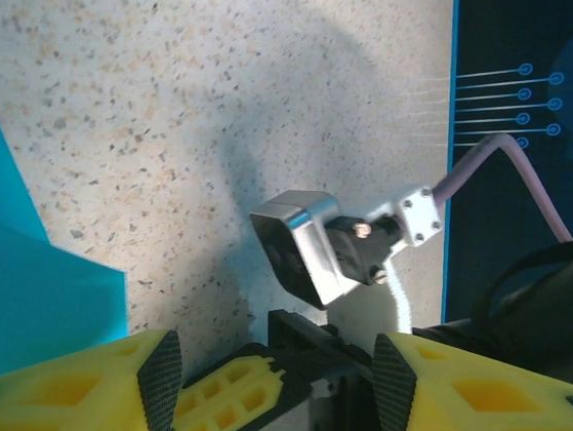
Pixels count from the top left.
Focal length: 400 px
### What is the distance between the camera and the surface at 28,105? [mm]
111 millimeters

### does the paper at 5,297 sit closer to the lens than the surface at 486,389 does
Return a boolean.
False

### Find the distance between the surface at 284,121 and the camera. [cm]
22.4 centimeters

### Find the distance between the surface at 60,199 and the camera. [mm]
122 millimeters

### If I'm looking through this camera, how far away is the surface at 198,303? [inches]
7.0 inches

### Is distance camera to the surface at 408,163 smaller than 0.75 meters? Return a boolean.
True

